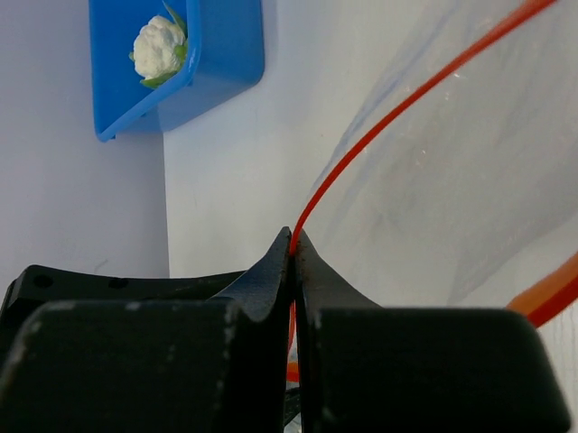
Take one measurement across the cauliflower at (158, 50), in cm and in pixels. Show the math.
Physical size ~ 11.2 cm
Opposite edges: (144, 78), (174, 23)
Apparent size = sqrt((174 - 144)**2 + (78 - 23)**2) = 63 px
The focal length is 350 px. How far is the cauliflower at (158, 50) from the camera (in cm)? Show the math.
Depth = focal length * physical size / apparent size = 350 * 11.2 / 63 = 62.2 cm
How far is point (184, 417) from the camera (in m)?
0.040
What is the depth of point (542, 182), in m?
0.266
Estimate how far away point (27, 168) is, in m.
0.620
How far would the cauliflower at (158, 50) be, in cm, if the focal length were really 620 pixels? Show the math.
Depth = focal length * physical size / apparent size = 620 * 11.2 / 63 = 110.2 cm
